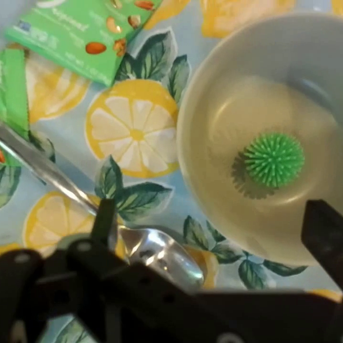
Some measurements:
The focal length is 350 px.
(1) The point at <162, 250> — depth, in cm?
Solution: Roughly 24.7 cm.
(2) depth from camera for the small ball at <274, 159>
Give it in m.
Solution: Roughly 0.243 m.
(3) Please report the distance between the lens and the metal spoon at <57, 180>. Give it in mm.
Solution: Roughly 254 mm.
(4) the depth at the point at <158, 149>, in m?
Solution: Roughly 0.265 m.
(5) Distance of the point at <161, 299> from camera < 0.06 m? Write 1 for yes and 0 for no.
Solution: 0
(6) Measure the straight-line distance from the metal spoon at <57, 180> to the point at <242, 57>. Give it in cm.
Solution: Roughly 15.5 cm.
